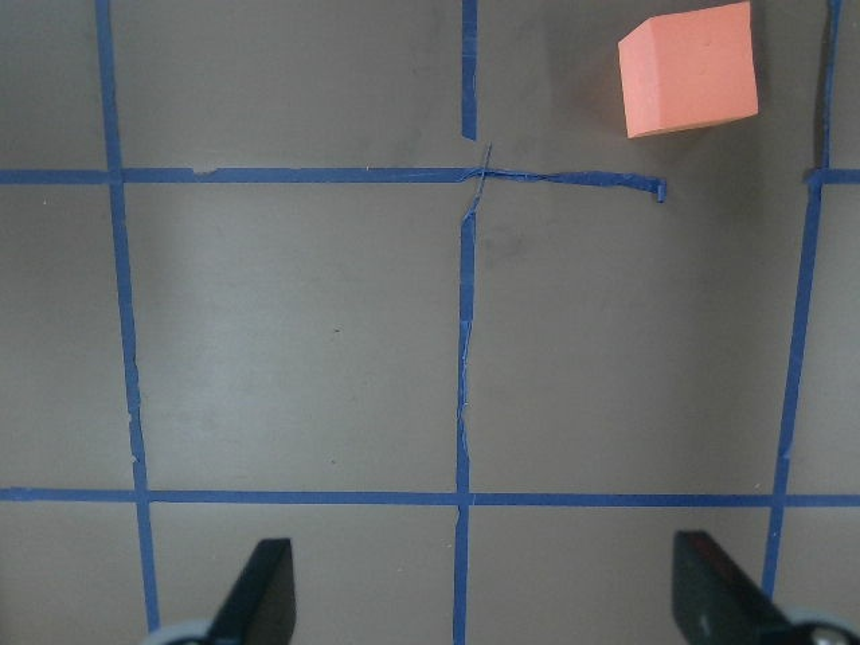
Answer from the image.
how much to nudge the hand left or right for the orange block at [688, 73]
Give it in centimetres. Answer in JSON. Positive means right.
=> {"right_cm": 13.2}
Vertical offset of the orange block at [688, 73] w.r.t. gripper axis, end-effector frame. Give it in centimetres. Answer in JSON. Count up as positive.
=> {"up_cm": 18.0}
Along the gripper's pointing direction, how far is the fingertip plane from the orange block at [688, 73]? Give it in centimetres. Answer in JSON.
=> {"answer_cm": 21.7}
